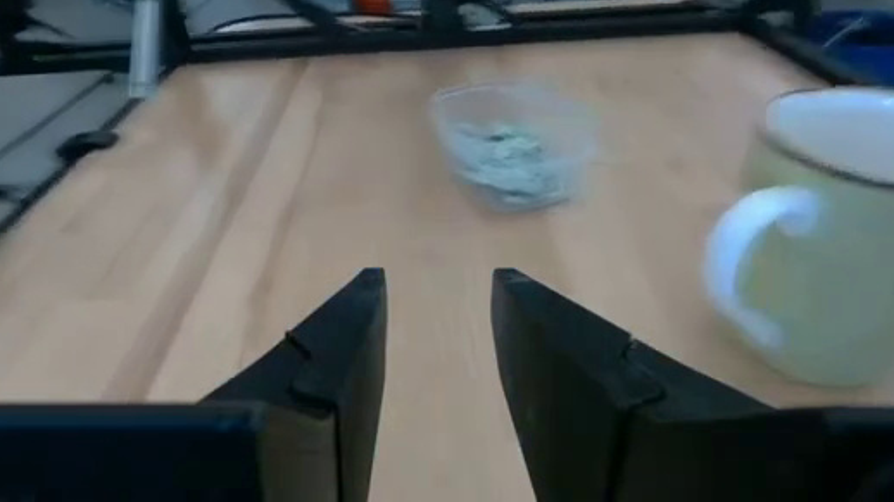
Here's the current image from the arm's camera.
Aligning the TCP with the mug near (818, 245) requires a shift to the right.
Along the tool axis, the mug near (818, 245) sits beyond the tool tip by 11.0 centimetres.
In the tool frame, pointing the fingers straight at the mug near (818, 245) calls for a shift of 16.9 centimetres to the right and 4.4 centimetres down.
